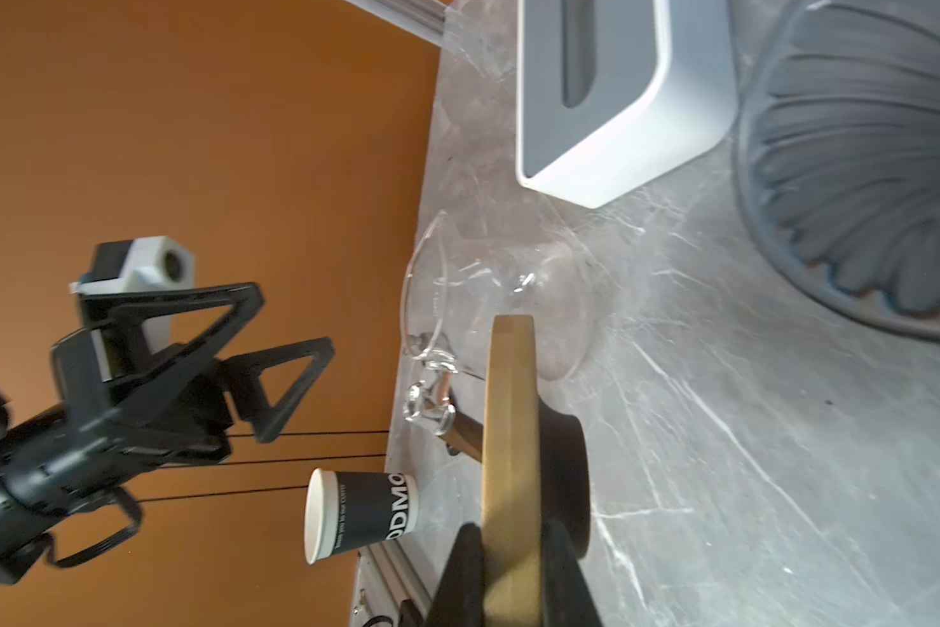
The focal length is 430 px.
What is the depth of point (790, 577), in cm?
18.0
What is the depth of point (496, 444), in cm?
9.1
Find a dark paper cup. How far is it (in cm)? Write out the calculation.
Position in the image: (358, 504)
Edge pixels: (305, 516), (416, 516)
Size in pixels = 416 - 305 = 111 px
Real size ≈ 12.2 cm
Distance = focal length * real size / size in pixels = 430 * 12.2 / 111 = 47.3 cm
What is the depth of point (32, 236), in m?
0.477
